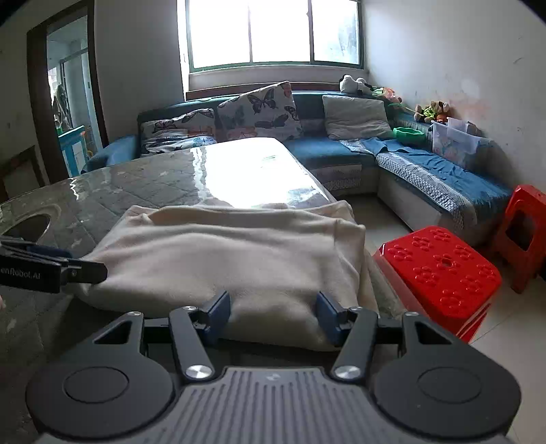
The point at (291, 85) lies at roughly 2.2 meters from the camera.
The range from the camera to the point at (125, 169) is 0.5 meters.
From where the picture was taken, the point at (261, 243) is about 0.2 meters away.
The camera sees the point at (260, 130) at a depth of 1.8 meters.
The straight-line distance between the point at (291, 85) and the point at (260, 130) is 0.8 meters.
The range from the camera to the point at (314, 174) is 1.6 meters.
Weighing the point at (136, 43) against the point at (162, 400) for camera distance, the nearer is the point at (162, 400).
